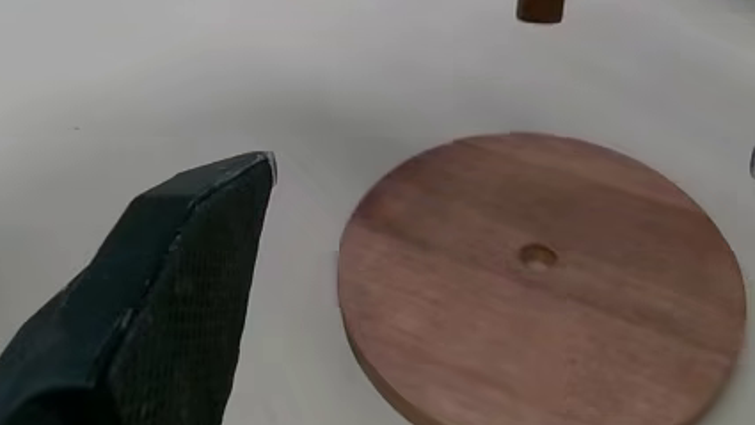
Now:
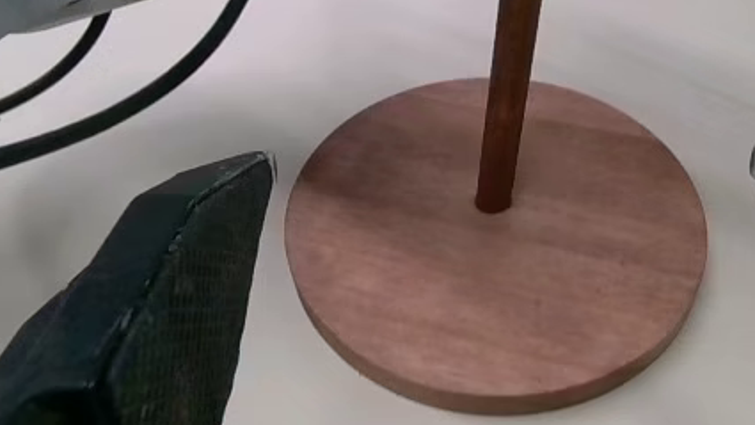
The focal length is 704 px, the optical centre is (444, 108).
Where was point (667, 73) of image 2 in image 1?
[719, 147]
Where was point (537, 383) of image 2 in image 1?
out of view
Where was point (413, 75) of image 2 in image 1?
[470, 124]
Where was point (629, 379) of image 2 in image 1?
out of view
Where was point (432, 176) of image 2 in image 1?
[481, 226]
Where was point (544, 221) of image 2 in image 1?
[586, 282]
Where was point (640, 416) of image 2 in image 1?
out of view
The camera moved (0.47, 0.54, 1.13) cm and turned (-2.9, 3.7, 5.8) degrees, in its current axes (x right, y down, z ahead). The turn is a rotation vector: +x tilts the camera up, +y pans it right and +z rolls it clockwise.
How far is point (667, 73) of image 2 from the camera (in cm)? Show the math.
Match in image 1: (719, 147)
Lens distortion: small
Without the rotation = (719, 147) rotated by (2.9, -3.7, -5.8) degrees = (668, 86)
Parallax in y = 86 − 73 = 13 px
Pixels from centre = 86 − 108 = -22 px
Depth = (focal length × move down − pixels from centre × move ahead) ÷ parallax = (704 × 0.54 − (-22) × 1.13) ÷ 13 = (380.16 − (-24.86)) ÷ 13 = 405.02 ÷ 13 = 31.2 cm
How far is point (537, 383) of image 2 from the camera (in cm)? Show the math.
Match in image 1: out of view, so can't triangulate
Depth ≈ 19.8 cm
